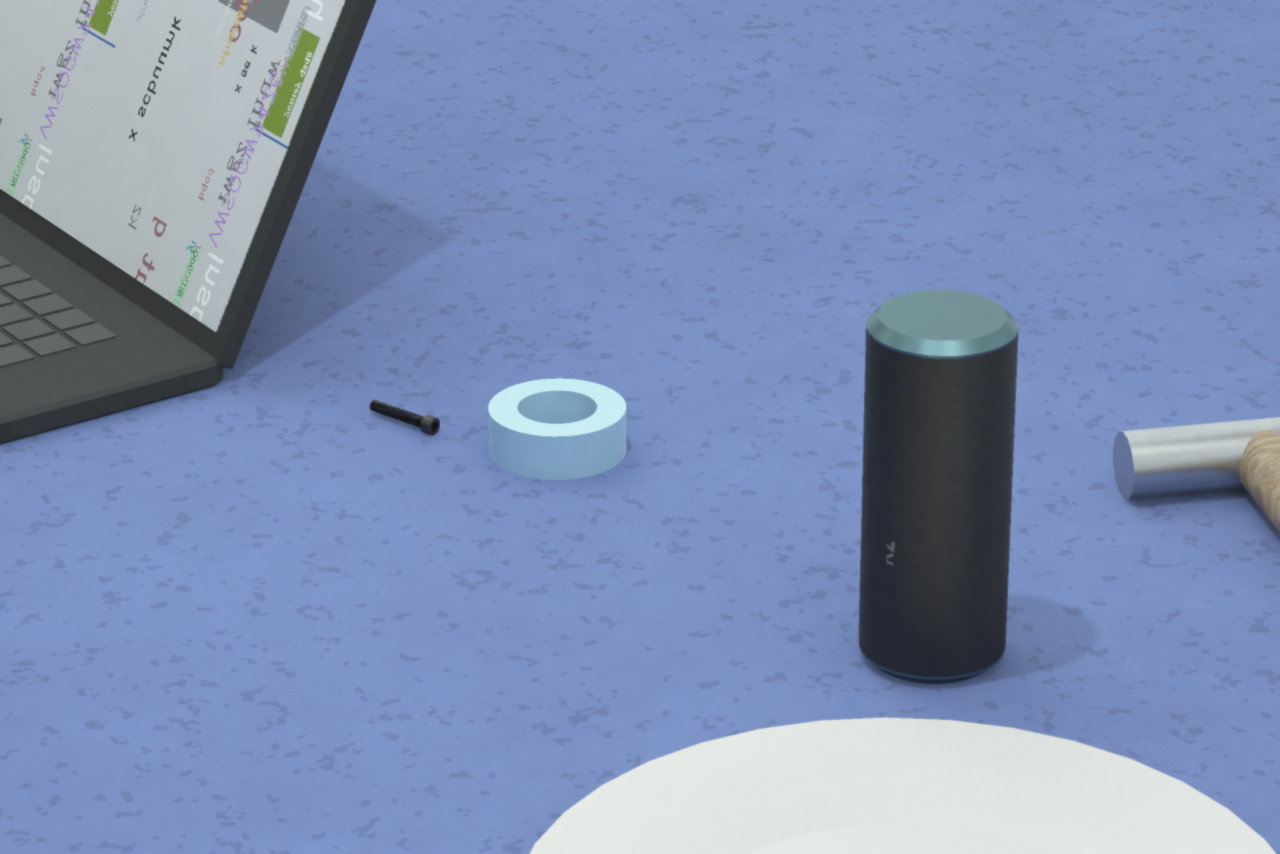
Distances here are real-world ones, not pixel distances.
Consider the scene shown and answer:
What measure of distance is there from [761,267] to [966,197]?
0.414 feet

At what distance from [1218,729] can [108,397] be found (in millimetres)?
492

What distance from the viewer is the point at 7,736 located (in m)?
1.47

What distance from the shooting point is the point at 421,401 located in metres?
1.72

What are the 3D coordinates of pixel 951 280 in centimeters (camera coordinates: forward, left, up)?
(183.2, -13.6, 6.4)

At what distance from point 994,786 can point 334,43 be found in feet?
1.56

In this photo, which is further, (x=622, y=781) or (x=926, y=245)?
(x=926, y=245)

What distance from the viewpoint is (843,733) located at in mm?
1438

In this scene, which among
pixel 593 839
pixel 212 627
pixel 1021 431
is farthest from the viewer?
pixel 1021 431

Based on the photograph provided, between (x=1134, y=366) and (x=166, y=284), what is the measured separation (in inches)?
16.01

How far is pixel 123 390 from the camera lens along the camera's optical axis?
170.4 cm

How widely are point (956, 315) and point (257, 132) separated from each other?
39.3 centimetres

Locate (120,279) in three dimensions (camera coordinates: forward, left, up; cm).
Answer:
(179.1, 22.2, 6.3)

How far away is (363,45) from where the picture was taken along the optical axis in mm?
2106

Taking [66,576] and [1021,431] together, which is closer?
[66,576]

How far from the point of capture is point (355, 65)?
208.0cm

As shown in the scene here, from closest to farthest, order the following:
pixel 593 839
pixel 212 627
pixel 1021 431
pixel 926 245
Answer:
pixel 593 839
pixel 212 627
pixel 1021 431
pixel 926 245

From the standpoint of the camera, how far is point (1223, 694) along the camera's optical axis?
1.49 m

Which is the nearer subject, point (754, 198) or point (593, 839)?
point (593, 839)

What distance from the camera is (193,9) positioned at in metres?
1.79

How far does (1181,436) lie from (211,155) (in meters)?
0.43

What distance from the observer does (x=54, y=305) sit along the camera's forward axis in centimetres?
177.6

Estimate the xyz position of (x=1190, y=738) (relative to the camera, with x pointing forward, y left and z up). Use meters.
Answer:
(1.463, -0.192, -0.109)
